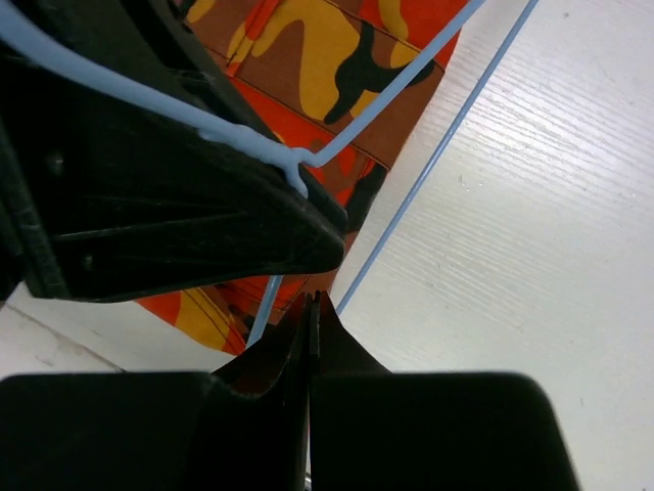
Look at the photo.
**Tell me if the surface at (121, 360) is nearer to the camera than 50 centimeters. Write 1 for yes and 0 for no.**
1

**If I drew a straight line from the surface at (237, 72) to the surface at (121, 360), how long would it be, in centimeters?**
24.4 centimeters.

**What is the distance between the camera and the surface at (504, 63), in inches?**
10.4 inches.

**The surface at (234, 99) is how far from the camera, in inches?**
4.4 inches.

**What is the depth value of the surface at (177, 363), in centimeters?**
32.2 centimeters.

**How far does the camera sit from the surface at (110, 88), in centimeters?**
7.7 centimeters.

